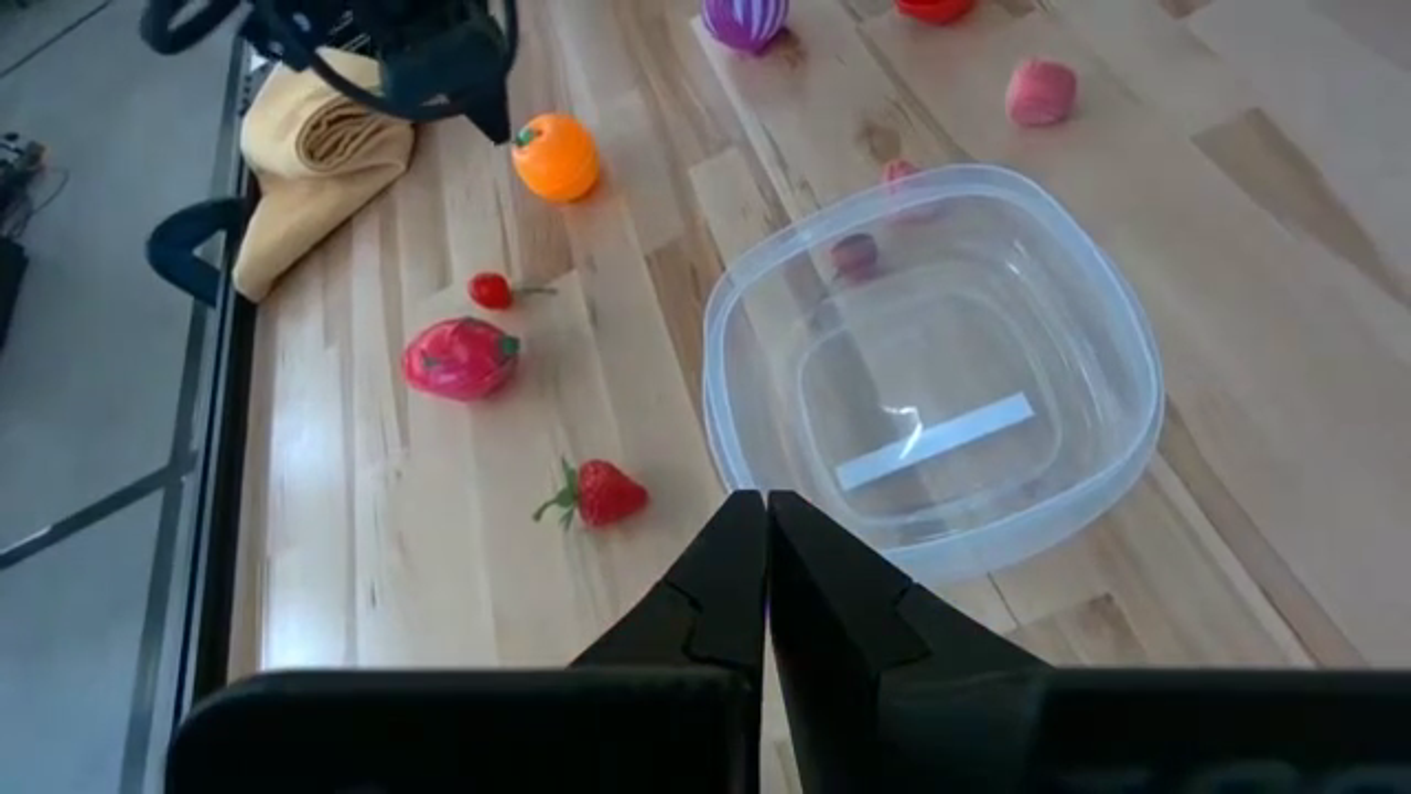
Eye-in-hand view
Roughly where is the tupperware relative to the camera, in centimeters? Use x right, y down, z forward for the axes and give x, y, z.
(10.0, -0.9, 32.0)
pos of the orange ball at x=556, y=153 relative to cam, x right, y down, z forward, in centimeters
(-9.4, -15.3, 43.6)
